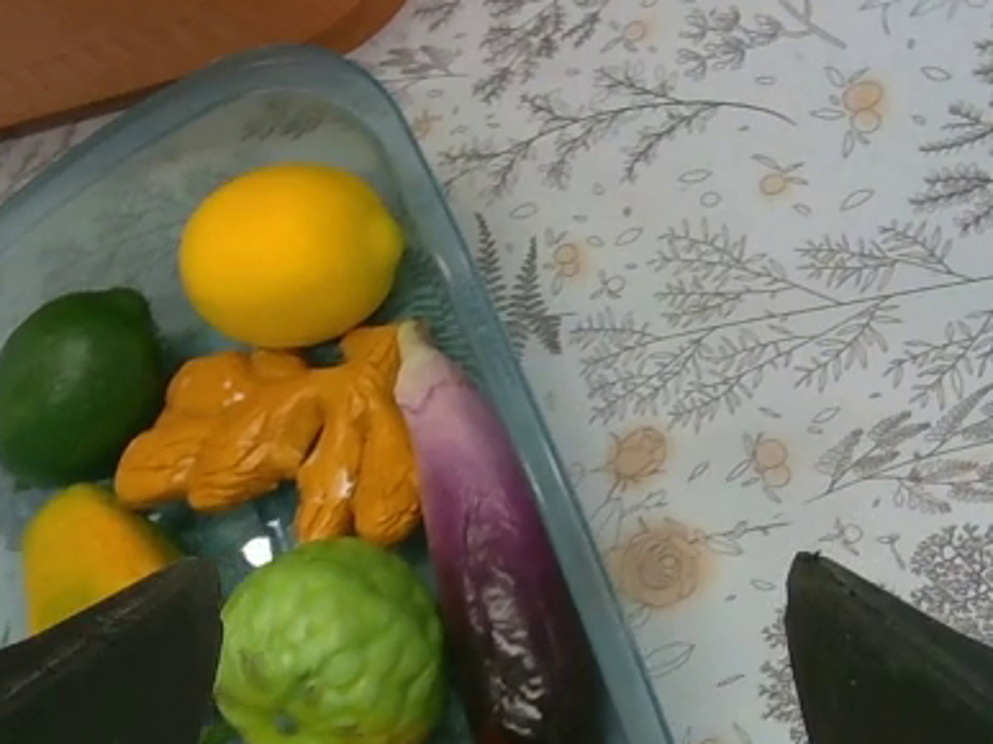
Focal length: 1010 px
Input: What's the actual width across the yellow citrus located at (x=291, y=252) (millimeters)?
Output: I'd put it at 81 millimeters.
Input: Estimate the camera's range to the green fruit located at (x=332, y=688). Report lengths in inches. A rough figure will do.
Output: 11 inches, roughly.
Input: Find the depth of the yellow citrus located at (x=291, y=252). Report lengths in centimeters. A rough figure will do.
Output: Somewhere near 35 centimeters.
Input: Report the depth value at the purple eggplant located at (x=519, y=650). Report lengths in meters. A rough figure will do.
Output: The camera is 0.30 meters from the purple eggplant located at (x=519, y=650).
